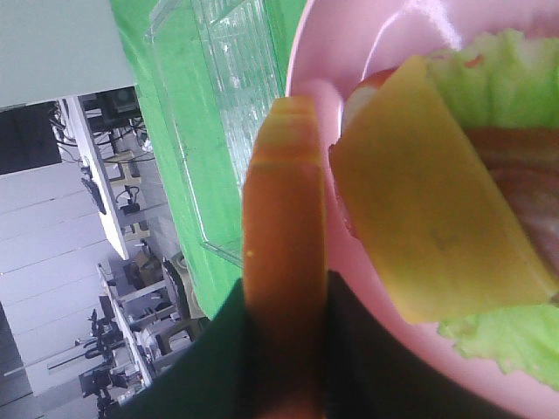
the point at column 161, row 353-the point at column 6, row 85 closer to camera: The point at column 6, row 85
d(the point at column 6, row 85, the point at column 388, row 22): 0.67 metres
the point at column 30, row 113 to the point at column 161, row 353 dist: 1.88 metres
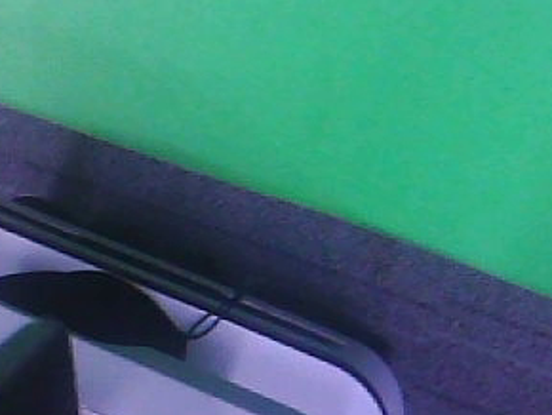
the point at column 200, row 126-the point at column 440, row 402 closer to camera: The point at column 200, row 126
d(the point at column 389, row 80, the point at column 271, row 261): 0.60 metres
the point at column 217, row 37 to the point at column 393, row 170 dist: 0.08 metres
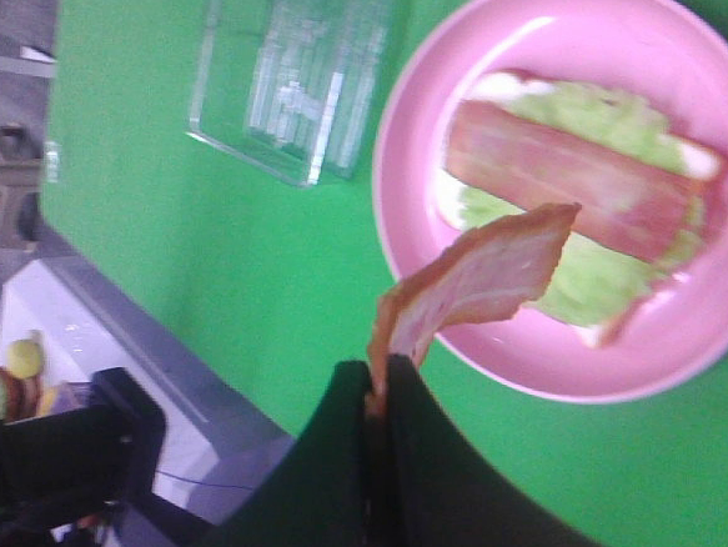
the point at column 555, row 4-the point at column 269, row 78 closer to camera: The point at column 555, row 4
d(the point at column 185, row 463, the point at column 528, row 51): 0.91 metres
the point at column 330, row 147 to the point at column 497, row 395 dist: 0.20 metres
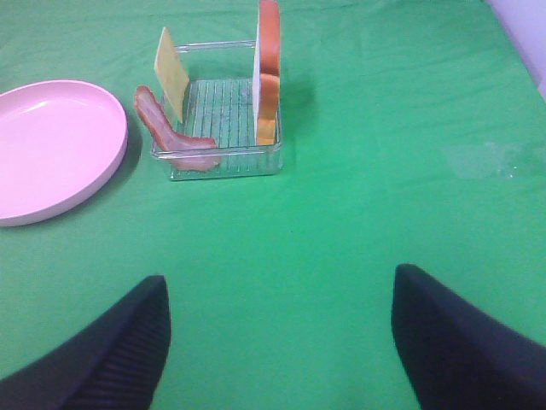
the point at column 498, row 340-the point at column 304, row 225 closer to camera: The point at column 498, row 340
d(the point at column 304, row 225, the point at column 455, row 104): 0.25 metres
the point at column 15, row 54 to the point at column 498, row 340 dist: 0.73 metres
